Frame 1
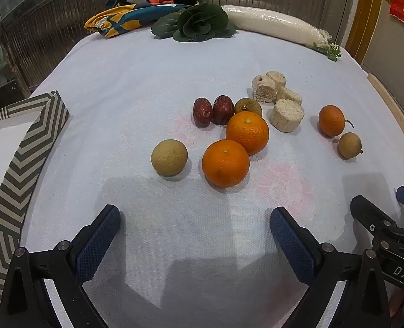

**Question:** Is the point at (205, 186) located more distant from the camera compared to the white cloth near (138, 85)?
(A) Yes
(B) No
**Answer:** (B) No

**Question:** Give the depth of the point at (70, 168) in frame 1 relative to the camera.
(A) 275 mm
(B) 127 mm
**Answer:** (B) 127 mm

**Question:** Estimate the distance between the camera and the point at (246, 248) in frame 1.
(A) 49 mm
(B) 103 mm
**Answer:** (B) 103 mm

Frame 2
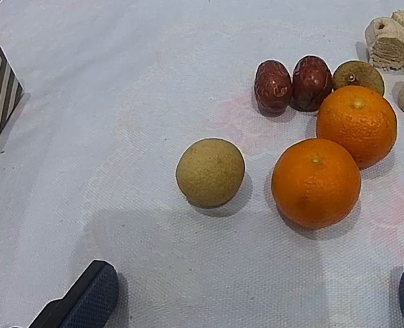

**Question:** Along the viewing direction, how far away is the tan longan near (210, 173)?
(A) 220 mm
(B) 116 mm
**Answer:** (B) 116 mm

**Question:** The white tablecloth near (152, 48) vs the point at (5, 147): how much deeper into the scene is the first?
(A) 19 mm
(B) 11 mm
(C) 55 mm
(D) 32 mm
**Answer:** (D) 32 mm

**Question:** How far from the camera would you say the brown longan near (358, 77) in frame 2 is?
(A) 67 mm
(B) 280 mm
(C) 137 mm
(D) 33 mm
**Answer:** (C) 137 mm

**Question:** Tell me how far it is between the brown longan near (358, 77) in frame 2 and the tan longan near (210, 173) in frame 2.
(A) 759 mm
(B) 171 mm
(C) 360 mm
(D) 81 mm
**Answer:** (D) 81 mm

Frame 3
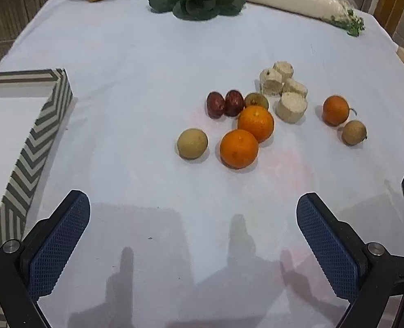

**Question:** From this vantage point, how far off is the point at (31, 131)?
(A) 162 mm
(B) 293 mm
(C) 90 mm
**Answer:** (A) 162 mm

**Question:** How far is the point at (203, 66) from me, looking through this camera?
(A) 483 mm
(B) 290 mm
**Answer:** (B) 290 mm

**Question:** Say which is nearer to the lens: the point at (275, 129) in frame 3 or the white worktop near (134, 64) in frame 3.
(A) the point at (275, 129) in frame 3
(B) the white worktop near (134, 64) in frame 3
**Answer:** (A) the point at (275, 129) in frame 3

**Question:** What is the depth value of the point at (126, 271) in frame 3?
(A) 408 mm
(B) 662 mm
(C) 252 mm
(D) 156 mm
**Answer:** (D) 156 mm

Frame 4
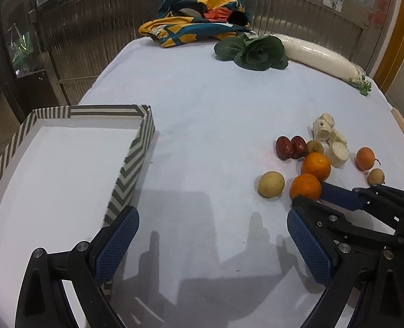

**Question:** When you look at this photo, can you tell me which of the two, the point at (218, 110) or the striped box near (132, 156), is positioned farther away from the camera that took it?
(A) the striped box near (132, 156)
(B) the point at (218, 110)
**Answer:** (B) the point at (218, 110)

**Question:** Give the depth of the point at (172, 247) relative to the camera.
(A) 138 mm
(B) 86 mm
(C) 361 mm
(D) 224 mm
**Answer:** (A) 138 mm

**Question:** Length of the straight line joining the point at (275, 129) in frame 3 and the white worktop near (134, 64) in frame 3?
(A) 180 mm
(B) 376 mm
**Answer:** (A) 180 mm

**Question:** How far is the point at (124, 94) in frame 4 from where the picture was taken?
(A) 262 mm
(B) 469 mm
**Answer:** (A) 262 mm

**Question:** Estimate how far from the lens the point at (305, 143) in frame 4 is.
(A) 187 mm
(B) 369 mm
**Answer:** (A) 187 mm

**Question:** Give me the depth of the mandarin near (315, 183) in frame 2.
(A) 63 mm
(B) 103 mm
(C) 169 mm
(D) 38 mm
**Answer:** (B) 103 mm

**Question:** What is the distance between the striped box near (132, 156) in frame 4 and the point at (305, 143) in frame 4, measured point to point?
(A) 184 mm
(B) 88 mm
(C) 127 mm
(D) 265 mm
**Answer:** (A) 184 mm

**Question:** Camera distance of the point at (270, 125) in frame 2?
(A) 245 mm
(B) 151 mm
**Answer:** (B) 151 mm

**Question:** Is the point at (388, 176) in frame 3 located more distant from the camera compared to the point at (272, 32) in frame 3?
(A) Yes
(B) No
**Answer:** (B) No

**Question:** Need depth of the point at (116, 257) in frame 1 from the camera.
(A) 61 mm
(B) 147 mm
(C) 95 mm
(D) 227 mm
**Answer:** (C) 95 mm

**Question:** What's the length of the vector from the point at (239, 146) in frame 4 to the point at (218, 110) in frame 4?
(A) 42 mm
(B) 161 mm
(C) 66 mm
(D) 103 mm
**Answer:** (C) 66 mm

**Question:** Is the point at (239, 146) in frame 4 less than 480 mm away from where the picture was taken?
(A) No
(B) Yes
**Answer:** (B) Yes

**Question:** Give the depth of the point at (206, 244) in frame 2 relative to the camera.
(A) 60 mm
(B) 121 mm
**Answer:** (B) 121 mm

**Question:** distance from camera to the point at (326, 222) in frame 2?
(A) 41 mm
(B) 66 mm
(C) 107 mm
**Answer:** (C) 107 mm

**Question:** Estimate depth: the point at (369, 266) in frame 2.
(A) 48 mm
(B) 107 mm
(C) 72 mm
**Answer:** (B) 107 mm

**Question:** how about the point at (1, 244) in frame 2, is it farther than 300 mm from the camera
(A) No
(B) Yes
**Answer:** (A) No

